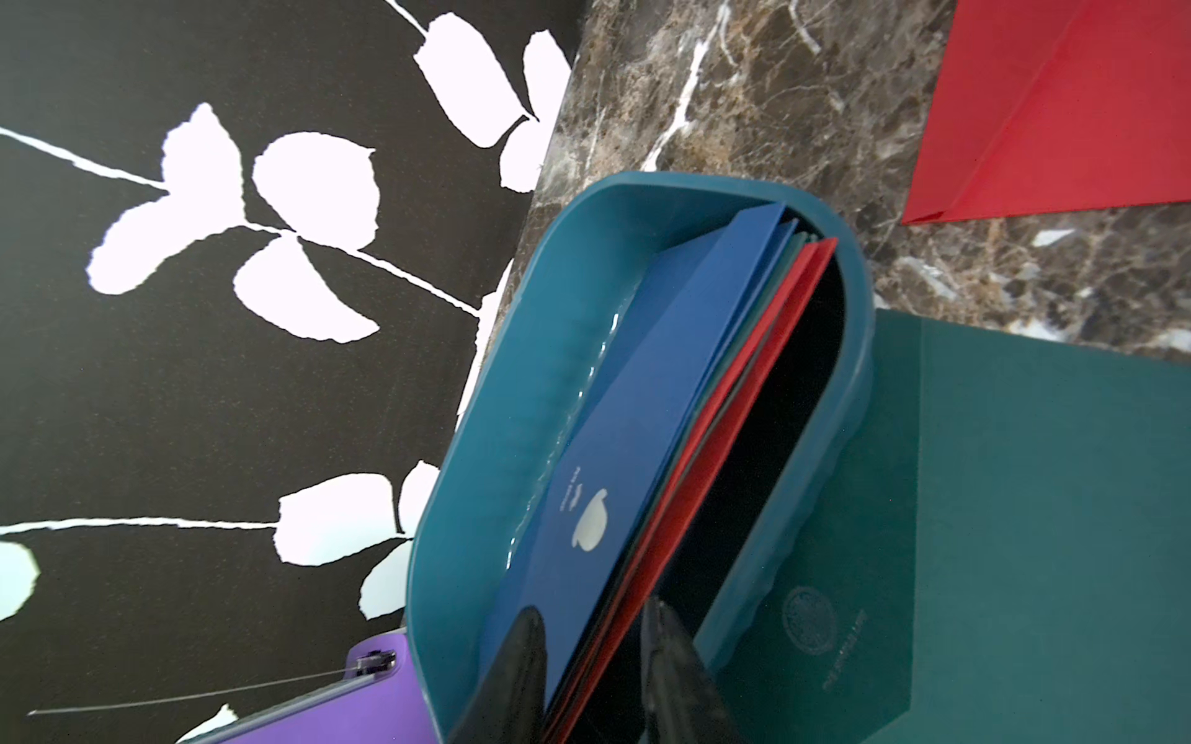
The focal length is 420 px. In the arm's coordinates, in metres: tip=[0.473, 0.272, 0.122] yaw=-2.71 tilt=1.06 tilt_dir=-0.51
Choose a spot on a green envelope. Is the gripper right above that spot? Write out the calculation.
Green envelope: at (977, 606)
Going straight down, the gripper lands at: (782, 585)
Gap right in the picture ≈ 0.058 m
Gap up in the picture ≈ -0.001 m
Picture right, in the arm's axes = (cos(yaw), sin(yaw)) = (cos(-2.71), sin(-2.71)) = (-0.908, -0.418)
Picture up, in the arm's axes = (-sin(yaw), cos(yaw)) = (0.418, -0.908)
Move = gap right × picture right + gap up × picture up = 0.058 × (-0.908, -0.418) + (-0.001) × (0.418, -0.908) = (-0.053, -0.023) m
Target = tip + move = (0.473, 0.272) + (-0.053, -0.023) = (0.420, 0.249) m
Distance to move = √((-0.053)² + (-0.023)²) = 0.058 m
Lined up (within 0.02 m)? 0.058 ≥ 0.02, so no
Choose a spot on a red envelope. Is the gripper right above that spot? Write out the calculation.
Red envelope: at (1061, 110)
Going straight down, the gripper lands at: (782, 585)
Gap right in the picture ≈ 0.109 m
Gap up in the picture ≈ 0.144 m
Picture right, in the arm's axes = (cos(yaw), sin(yaw)) = (cos(-2.71), sin(-2.71)) = (-0.908, -0.418)
Picture up, in the arm's axes = (-sin(yaw), cos(yaw)) = (0.418, -0.908)
Move = gap right × picture right + gap up × picture up = 0.109 × (-0.908, -0.418) + 0.144 × (0.418, -0.908) = (-0.039, -0.176) m
Target = tip + move = (0.473, 0.272) + (-0.039, -0.176) = (0.434, 0.096) m
Distance to move = √((-0.039)² + (-0.176)²) = 0.180 m
Lined up (within 0.02 m)? 0.180 ≥ 0.02, so no
